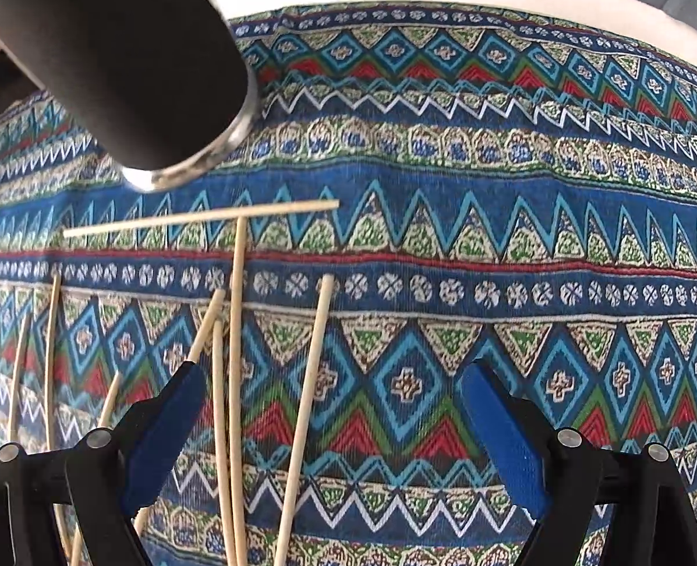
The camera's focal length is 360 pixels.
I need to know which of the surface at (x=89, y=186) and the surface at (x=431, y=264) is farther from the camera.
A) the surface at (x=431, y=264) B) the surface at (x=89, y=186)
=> B
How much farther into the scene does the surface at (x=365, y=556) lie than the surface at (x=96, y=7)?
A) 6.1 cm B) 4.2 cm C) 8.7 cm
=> B
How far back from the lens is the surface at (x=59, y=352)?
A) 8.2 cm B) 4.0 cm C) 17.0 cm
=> C
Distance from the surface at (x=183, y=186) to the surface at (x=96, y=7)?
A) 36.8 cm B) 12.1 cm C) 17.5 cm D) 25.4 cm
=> B
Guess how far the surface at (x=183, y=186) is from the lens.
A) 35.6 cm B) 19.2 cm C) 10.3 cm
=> B
